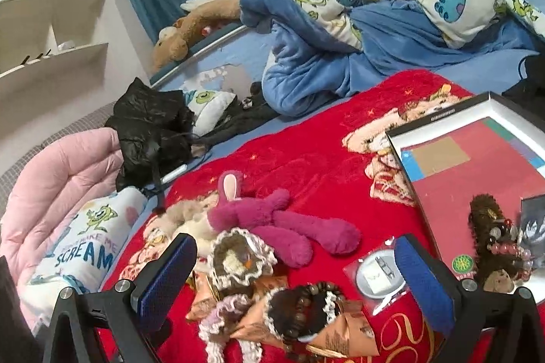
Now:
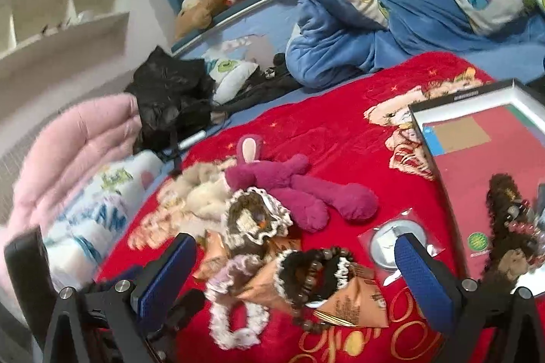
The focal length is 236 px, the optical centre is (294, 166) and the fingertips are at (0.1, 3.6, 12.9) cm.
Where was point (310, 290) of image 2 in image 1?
[300, 325]
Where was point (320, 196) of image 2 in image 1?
[302, 231]
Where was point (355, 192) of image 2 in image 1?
[337, 226]
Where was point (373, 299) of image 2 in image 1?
[361, 331]
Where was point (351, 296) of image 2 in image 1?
[340, 330]
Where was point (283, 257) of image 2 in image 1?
[270, 296]
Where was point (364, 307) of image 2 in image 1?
[354, 339]
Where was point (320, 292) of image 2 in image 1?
[310, 326]
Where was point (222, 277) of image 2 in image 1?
[213, 319]
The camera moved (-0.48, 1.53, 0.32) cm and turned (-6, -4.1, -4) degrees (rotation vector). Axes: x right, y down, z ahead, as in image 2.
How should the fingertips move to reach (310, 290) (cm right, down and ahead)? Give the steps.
Same point in image 1: (300, 325)
Lens distortion: too large to triangulate
Estimated depth ≈ 18.0 cm
Right of the camera ≈ 1.3 cm
Down from the camera ≈ 10.5 cm
From the fingertips = (right, down, depth) - fingertips = (1.3, 10.5, 18.0) - (0.1, 3.6, 12.9) = (1.2, 6.9, 5.1) cm
Between the fingers? no
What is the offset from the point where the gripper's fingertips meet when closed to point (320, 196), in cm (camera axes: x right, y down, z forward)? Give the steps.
Same point in image 1: (302, 231)
Lens distortion: too large to triangulate
Estimated depth ≈ 28.3 cm
Right of the camera = (x - centre x) × depth / focal length = (320 - 294) × 28.3 / 236 = 3.1 cm
Down from the camera = (y - centre y) × depth / focal length = (196 - 166) × 28.3 / 236 = 3.6 cm
From the fingertips = (right, down, depth) - fingertips = (3.1, 3.6, 28.3) - (0.1, 3.6, 12.9) = (3.0, 0.0, 15.4) cm
Between the fingers? no
